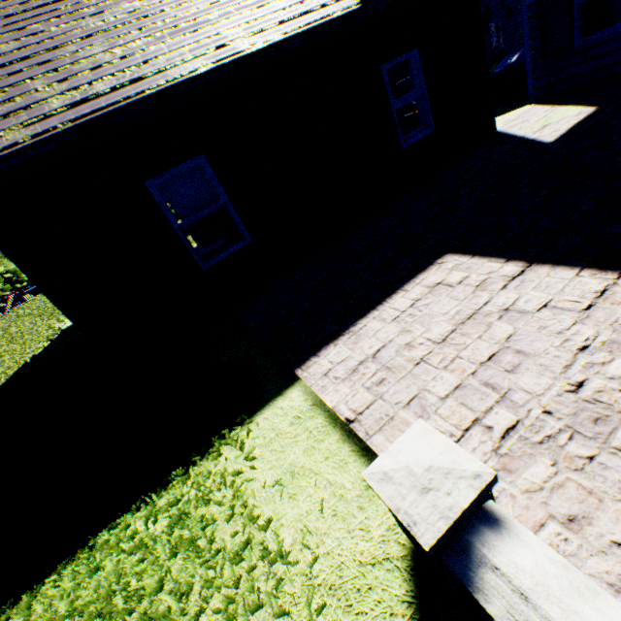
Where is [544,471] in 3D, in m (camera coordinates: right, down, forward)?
(1.29, 0.88, 1.71)

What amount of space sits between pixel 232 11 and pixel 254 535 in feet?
24.9

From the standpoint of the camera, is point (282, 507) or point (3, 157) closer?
point (282, 507)

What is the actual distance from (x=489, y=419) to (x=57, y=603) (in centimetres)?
355

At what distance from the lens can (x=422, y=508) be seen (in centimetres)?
135

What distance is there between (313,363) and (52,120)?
468 centimetres

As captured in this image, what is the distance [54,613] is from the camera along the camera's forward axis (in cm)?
240

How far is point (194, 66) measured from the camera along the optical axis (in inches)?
182

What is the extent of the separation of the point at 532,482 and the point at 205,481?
2.51m

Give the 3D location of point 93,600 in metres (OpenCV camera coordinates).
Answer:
(-1.64, 2.19, 2.34)

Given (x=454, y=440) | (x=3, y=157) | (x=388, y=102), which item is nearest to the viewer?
(x=454, y=440)

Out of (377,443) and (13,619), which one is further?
(13,619)

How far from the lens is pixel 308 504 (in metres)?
2.28

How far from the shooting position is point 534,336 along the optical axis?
96.2 inches

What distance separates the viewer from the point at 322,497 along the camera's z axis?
226 centimetres

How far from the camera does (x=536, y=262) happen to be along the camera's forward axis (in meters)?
3.15

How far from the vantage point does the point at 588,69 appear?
24.1ft

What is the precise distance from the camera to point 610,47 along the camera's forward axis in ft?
22.5

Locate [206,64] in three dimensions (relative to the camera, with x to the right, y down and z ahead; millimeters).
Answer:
(-1558, -3673, 4637)

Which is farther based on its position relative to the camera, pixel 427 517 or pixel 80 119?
pixel 80 119

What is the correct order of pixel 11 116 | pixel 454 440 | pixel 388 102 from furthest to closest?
pixel 388 102, pixel 11 116, pixel 454 440

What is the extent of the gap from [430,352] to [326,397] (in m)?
1.02

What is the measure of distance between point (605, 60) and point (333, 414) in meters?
10.2
